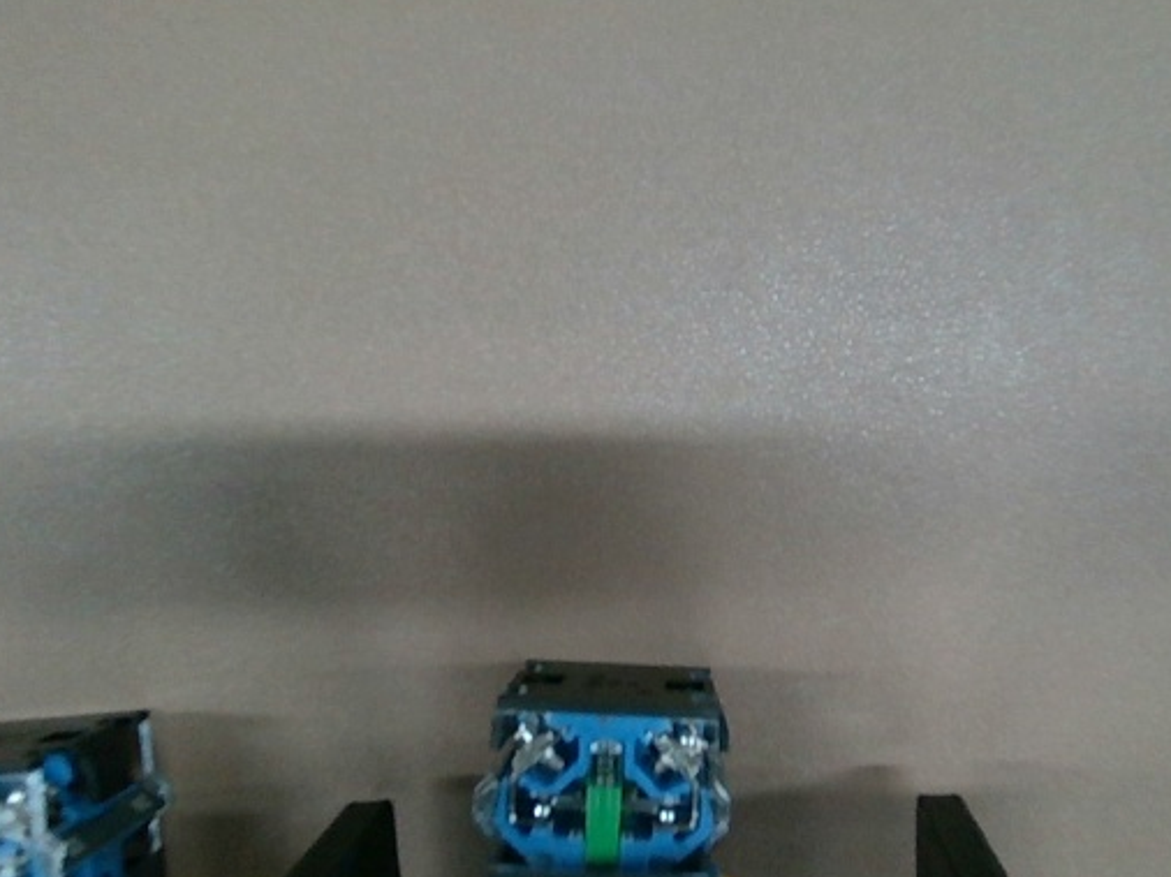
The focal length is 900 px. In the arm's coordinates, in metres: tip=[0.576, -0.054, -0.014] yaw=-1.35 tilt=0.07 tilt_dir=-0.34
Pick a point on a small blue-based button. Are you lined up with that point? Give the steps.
Small blue-based button: at (600, 820)
Going straight down, the gripper lands at: (657, 815)
Error right in the picture ~ -0.008 m
Error up in the picture ~ 0.011 m
Picture right, in the arm's axes = (cos(yaw), sin(yaw)) = (cos(-1.35), sin(-1.35)) = (0.219, -0.976)
Picture up, in the arm's axes = (-sin(yaw), cos(yaw)) = (0.976, 0.219)
Move = error right * picture right + error up * picture up = -0.008 * (0.219, -0.976) + 0.011 * (0.976, 0.219) = (0.009, 0.010) m
New position = tip + move = (0.576, -0.054) + (0.009, 0.010) = (0.585, -0.044) m
Length of the move = sqrt(0.009**2 + 0.010**2) = 0.013 m
Lined up (within 0.02 m)? 0.013 < 0.02, so yes
